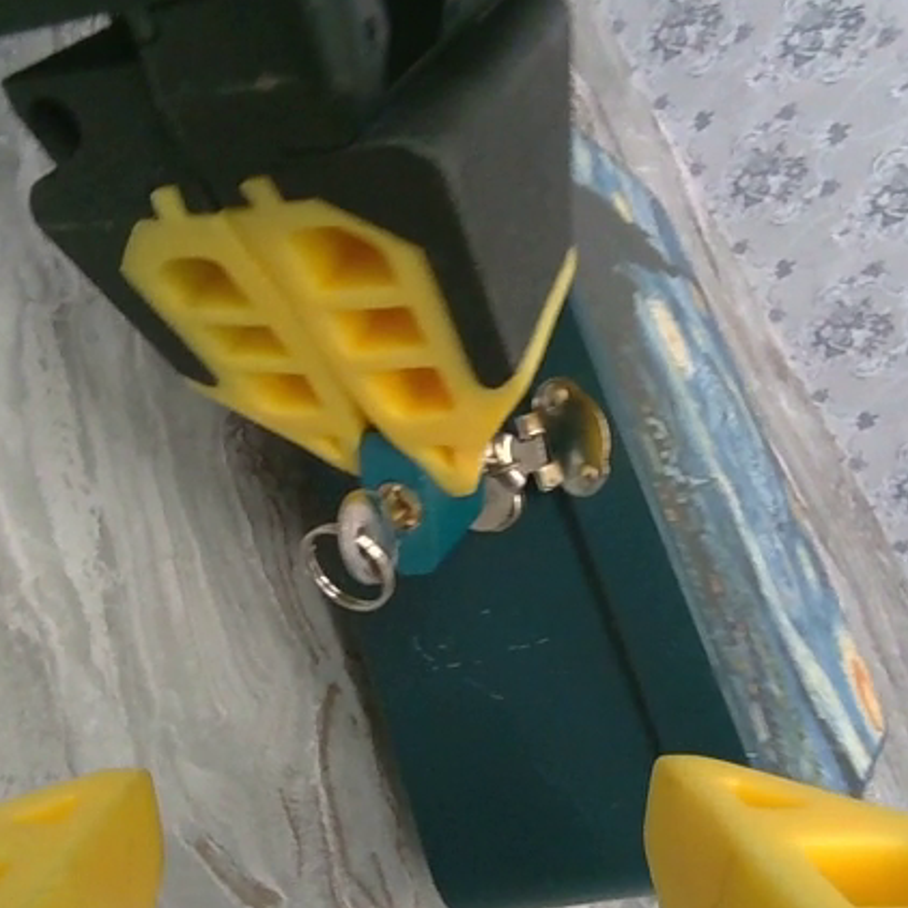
Q1. How far does the key at x=360, y=551 sit to either side of the jaws? Reply in plain English.
A1. From here, 0.006 m left.

Q2. Estimate the distance between the camera and the key at x=360, y=551. Reply in plain English.
A2. That's 0.128 m.

Q3. Determine the vertical component, in the gripper camera image, of the key at x=360, y=551's offset from the gripper's pointing line. Reply in plain English.
A3. Approximately 0.008 m up.

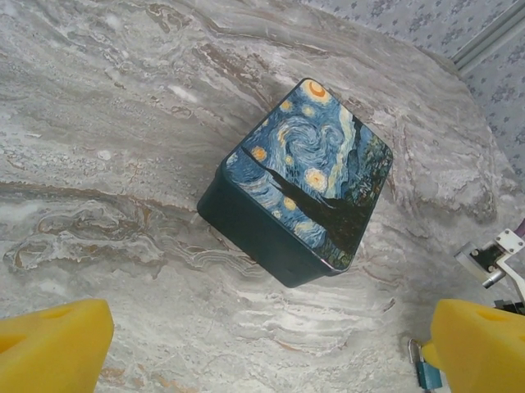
Q4. How far does the padlock sit to either side of the jaws? Reply in plain English.
A4. From here, 0.156 m right.

Q5. Estimate the distance between the camera and the padlock. Reply in plain English.
A5. That's 0.317 m.

Q6. Determine the vertical component, in the gripper camera image, of the padlock's offset from the gripper's pointing line. Reply in plain English.
A6. Approximately 0.226 m down.

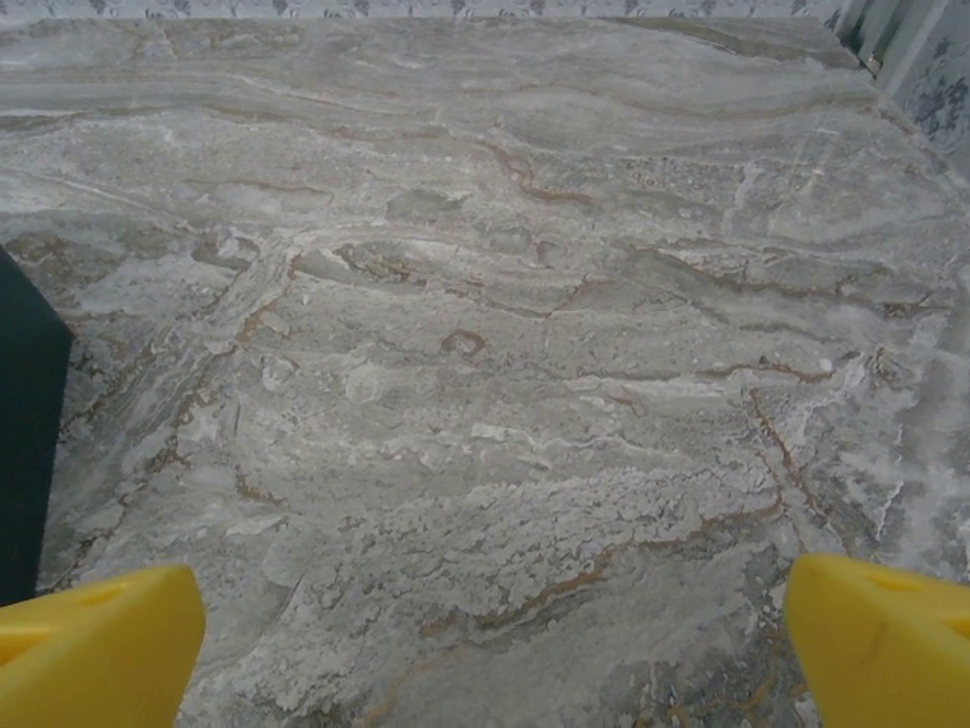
Q7. How far does the box at x=23, y=440 sit to either side of the jaws? Reply in plain English.
A7. From here, 0.129 m left.

Q8. Estimate the distance between the camera and the box at x=23, y=440. Reply in plain English.
A8. That's 0.163 m.

